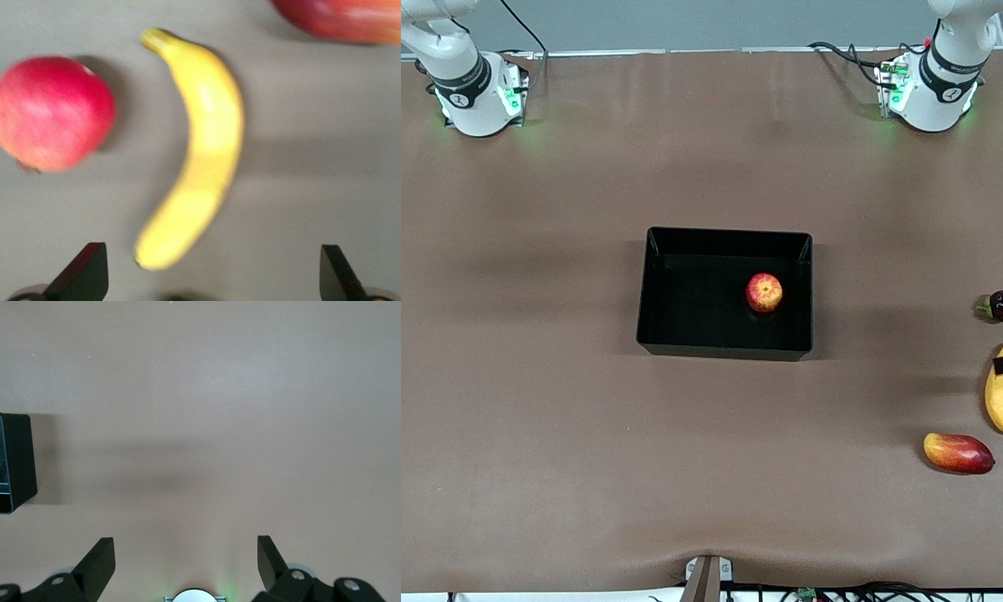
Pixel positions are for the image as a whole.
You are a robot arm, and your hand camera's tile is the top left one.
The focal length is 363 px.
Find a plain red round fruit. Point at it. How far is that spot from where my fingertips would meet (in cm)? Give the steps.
Where the fingertips would meet: at (213, 263), depth ≈ 16.4 cm
Plain red round fruit: at (50, 114), depth ≈ 22.4 cm
Forward = object depth - fingertip depth = 22.4 - 16.4 = 6.0 cm
Right of the fingertips ≈ -10.5 cm
Down from the fingertips ≈ -7.0 cm
Total distance = sqrt(forward^2 + right^2 + down^2) = sqrt(6.0^2 + (-10.5)^2 + (-7.0)^2) = 14.0 cm
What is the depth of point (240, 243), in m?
0.316
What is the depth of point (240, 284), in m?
0.327
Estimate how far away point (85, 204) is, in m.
0.310
